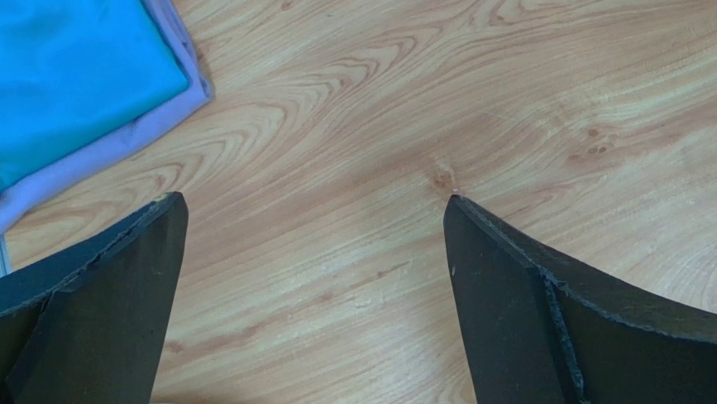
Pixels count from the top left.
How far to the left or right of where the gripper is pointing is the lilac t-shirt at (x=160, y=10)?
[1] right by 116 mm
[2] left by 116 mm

[2] left by 116 mm

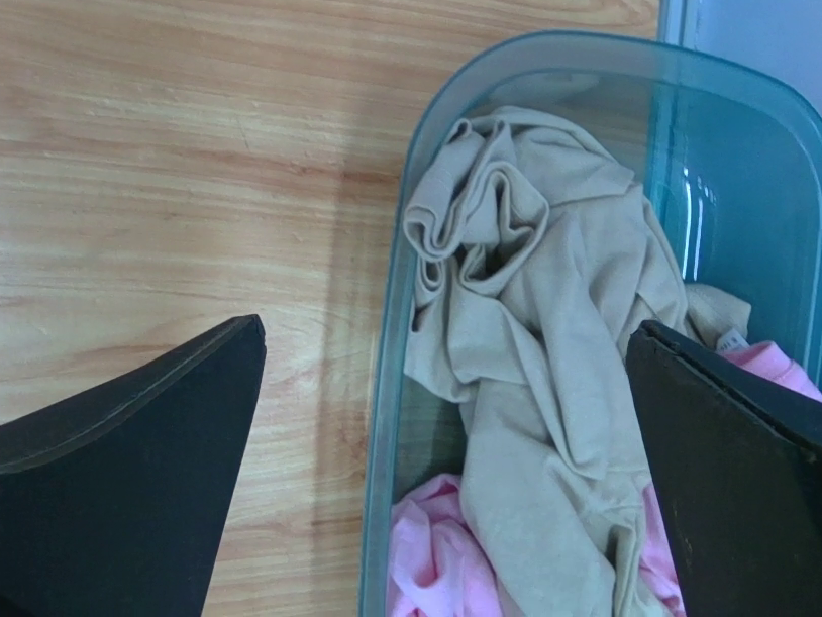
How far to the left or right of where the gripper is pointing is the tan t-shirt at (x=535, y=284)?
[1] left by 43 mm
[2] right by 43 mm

[2] right by 43 mm

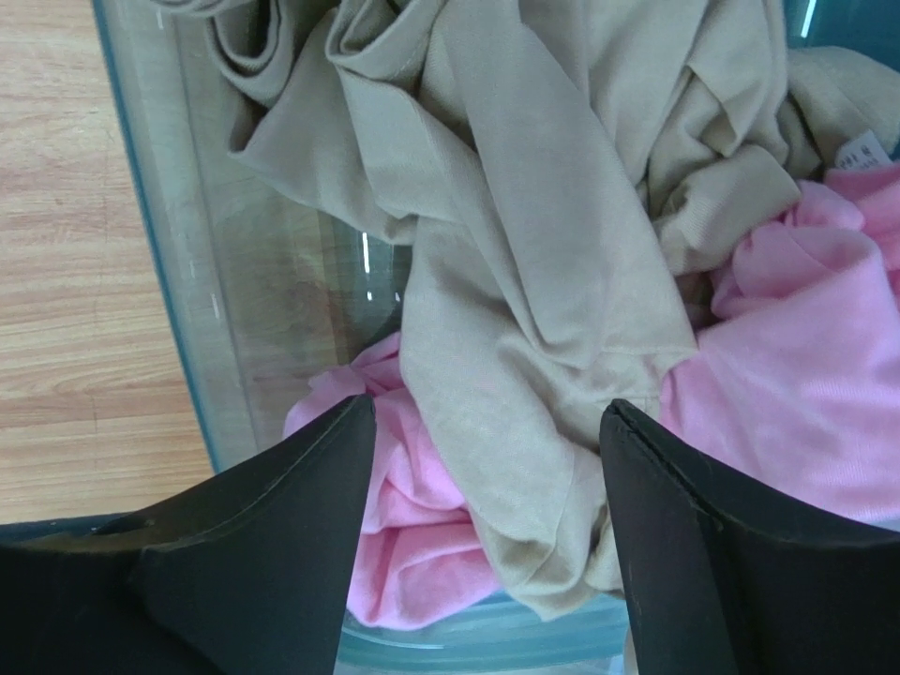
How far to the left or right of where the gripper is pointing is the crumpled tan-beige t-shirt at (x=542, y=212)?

right by 16 mm

